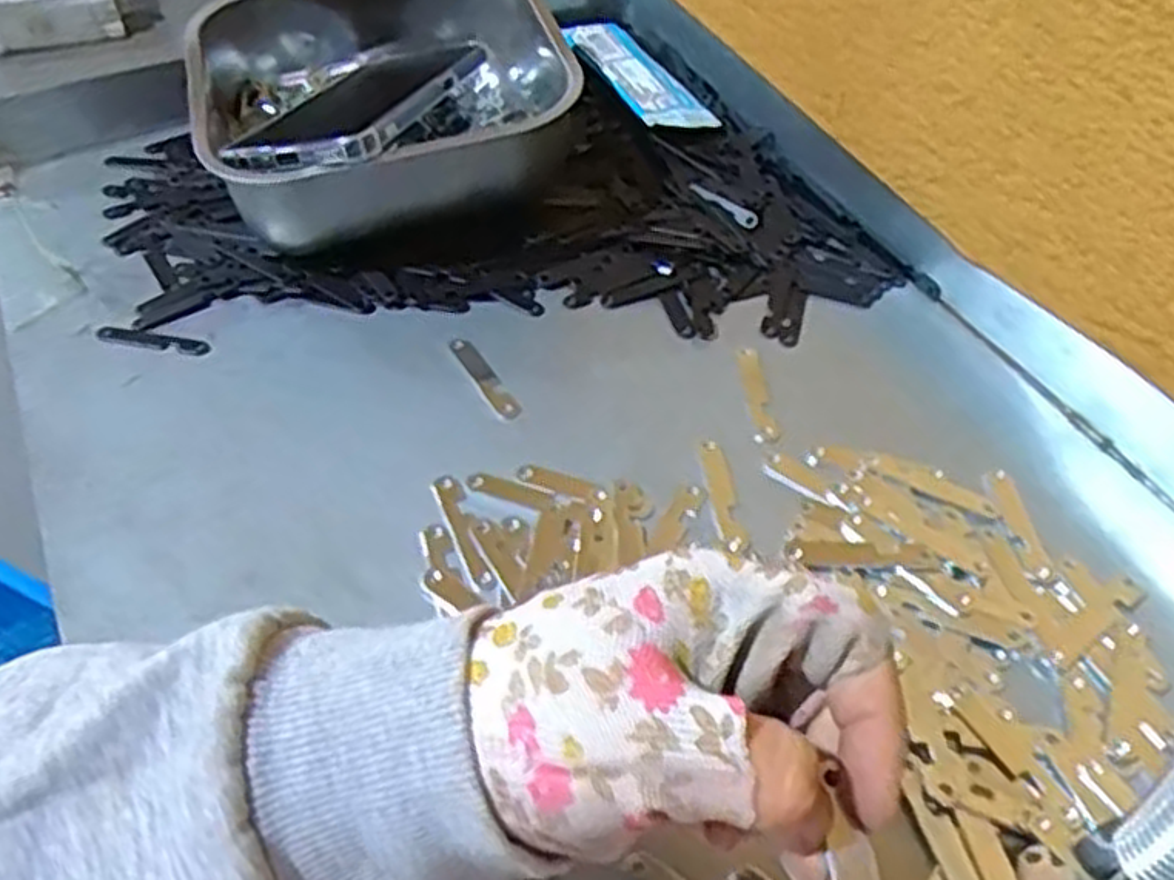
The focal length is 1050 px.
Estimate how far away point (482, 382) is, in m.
0.451
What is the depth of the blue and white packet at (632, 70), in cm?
59.7
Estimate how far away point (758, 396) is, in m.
0.450
